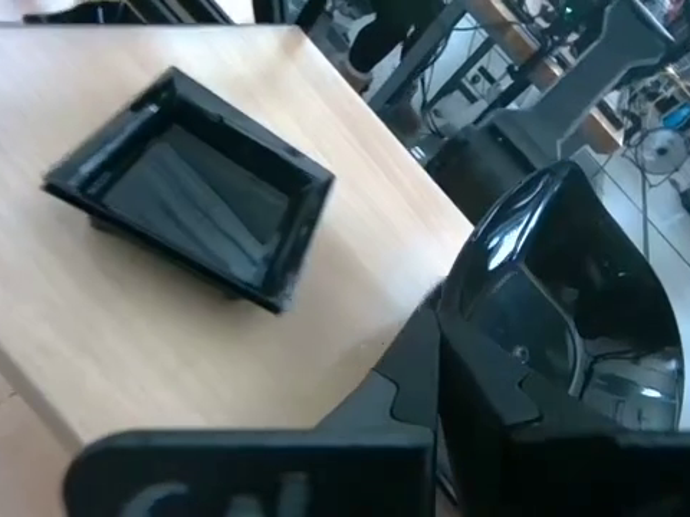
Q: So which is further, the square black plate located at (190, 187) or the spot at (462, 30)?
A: The more distant is the spot at (462, 30).
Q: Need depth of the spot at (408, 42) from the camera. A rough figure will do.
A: The spot at (408, 42) sits about 162 centimetres away.
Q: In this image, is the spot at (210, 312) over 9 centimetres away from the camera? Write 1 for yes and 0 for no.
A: 1
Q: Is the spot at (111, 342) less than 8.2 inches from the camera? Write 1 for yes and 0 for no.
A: 1
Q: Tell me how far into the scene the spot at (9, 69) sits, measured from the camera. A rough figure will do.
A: The camera is 14 centimetres from the spot at (9, 69).
